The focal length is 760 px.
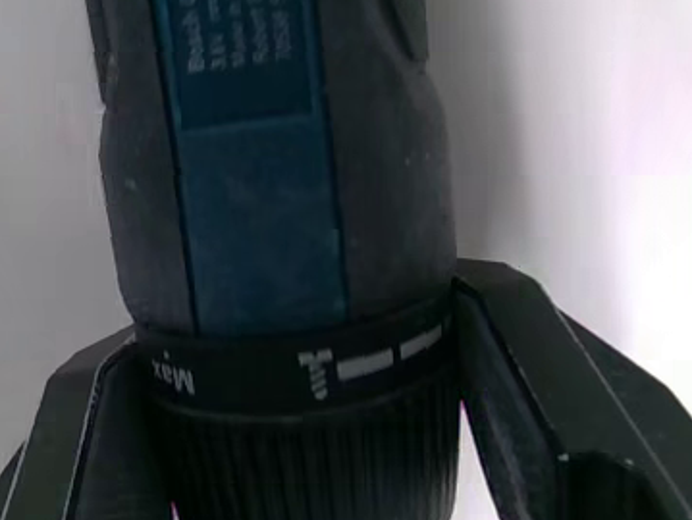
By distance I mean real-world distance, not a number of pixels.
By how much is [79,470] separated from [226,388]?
0.017 meters

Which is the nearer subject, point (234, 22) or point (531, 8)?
point (234, 22)

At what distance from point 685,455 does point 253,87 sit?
0.158 feet

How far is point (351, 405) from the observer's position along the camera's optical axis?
0.078 m

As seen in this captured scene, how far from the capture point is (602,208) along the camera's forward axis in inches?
4.05

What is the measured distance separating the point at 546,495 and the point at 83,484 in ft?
0.131

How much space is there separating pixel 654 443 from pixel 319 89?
0.137 feet

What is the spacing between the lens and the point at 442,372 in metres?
0.084

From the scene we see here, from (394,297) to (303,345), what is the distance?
0.034ft

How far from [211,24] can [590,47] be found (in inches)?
1.99

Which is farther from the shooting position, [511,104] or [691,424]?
[511,104]

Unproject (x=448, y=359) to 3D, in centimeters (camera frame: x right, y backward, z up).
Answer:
(1.1, -8.5, -1.1)

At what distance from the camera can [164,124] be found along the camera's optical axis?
0.228 ft

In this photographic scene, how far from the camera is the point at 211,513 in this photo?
0.084 meters

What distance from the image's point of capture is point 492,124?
0.100 meters

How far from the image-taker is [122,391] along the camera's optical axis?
0.258ft

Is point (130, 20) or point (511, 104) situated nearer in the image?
point (130, 20)

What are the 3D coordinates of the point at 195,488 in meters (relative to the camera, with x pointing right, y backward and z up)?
(-0.017, -0.083, -0.026)

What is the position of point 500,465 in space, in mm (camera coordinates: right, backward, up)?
(15, -80, -21)

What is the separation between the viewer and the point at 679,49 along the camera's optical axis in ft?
0.313

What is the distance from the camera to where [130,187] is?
73mm
